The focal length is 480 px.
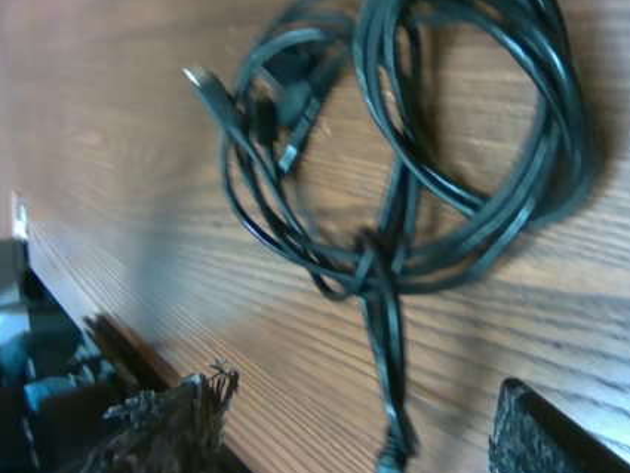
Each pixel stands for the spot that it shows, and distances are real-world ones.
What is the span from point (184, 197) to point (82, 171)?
0.859 ft

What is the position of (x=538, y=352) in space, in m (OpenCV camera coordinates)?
(0.076, 0.039, 0.156)

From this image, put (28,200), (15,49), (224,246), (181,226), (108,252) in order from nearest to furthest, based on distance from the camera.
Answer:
(224,246), (181,226), (108,252), (15,49), (28,200)

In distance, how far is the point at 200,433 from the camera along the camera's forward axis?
8.4cm

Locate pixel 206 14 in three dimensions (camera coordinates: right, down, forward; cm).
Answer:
(-6.6, -13.7, 29.9)

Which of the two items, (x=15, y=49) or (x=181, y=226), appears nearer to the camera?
(x=181, y=226)

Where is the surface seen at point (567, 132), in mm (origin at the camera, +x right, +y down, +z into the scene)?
(67, -27, 120)

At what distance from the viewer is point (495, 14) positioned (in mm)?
131

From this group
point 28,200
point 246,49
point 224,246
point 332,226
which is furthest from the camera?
point 28,200

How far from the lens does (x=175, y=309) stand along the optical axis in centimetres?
39.9

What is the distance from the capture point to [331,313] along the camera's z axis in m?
0.242

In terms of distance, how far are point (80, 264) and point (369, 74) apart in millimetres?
556

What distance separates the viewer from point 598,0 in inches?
5.00

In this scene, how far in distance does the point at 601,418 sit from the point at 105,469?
14.3 centimetres

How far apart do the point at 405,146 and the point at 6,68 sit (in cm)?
87.9

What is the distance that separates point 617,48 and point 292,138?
0.147 meters

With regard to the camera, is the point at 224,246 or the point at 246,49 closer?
the point at 246,49

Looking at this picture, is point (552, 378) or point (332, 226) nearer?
point (552, 378)

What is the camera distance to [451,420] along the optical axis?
0.624ft

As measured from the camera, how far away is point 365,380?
22.9cm

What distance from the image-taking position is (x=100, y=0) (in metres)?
0.444

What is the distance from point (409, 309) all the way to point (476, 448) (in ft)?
0.195

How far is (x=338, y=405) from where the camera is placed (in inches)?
9.75
